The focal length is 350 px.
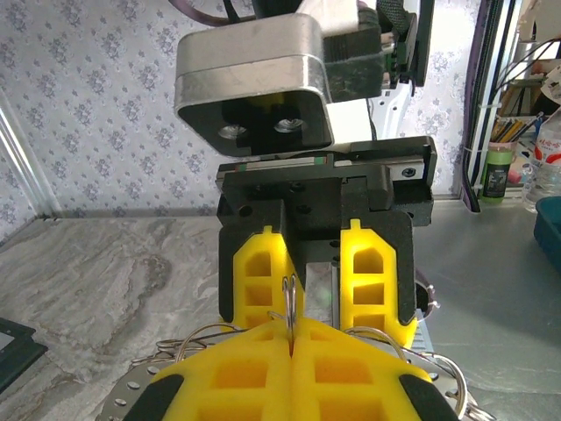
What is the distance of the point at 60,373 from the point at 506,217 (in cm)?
80.1

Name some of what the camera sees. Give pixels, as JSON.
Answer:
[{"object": "thin silver metal ring", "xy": [288, 303]}]

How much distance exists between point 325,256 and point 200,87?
0.371 ft

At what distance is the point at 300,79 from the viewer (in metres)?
0.088

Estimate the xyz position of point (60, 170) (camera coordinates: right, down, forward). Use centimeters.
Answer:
(-55.5, -10.0, 84.2)

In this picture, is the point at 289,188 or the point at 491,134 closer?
the point at 289,188

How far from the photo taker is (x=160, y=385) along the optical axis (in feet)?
0.199

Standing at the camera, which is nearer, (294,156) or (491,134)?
(294,156)

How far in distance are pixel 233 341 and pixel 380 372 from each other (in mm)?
32

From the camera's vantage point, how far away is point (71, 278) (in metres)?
0.625

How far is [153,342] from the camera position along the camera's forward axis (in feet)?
1.606

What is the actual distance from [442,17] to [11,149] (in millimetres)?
947

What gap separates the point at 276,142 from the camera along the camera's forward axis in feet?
0.428

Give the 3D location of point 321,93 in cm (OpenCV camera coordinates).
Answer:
(1.0, -3.2, 9.4)

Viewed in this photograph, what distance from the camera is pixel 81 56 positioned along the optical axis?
0.694m

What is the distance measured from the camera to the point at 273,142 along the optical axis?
130 mm

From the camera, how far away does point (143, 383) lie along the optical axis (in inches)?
4.01

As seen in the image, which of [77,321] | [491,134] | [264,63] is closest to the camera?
[264,63]
